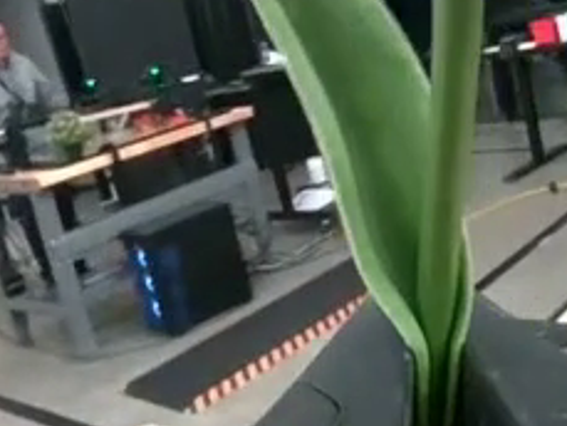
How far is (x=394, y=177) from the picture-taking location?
88 mm

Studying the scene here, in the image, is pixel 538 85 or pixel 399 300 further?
pixel 538 85

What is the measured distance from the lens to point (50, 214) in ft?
11.83

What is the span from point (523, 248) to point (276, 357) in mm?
1247

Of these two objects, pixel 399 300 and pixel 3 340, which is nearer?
pixel 399 300

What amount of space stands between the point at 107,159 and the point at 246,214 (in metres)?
0.83

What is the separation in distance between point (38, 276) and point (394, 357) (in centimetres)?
393.8

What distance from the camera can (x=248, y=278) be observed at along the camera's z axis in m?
3.84

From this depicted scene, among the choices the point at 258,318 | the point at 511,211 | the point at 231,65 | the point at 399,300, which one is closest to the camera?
the point at 399,300

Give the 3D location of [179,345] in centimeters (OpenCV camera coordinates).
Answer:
(-43.0, 55.7, 347.3)

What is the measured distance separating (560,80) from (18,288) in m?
3.30

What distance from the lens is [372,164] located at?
88 millimetres

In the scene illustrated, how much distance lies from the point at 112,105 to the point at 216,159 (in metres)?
0.57

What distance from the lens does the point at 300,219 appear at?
15.557 ft

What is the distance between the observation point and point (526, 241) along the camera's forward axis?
3637 mm

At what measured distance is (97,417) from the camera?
3.01 meters

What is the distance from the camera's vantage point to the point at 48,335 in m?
3.92

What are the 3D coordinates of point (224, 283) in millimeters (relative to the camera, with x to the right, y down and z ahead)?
(-263, 321, 3744)

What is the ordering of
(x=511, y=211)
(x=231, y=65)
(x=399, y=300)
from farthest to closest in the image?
(x=231, y=65)
(x=511, y=211)
(x=399, y=300)

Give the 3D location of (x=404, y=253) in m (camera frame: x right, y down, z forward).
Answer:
(0.014, 0.004, 0.088)

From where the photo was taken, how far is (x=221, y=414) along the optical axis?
2.79 metres

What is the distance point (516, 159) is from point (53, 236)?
111.35 inches

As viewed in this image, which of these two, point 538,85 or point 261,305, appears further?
point 538,85
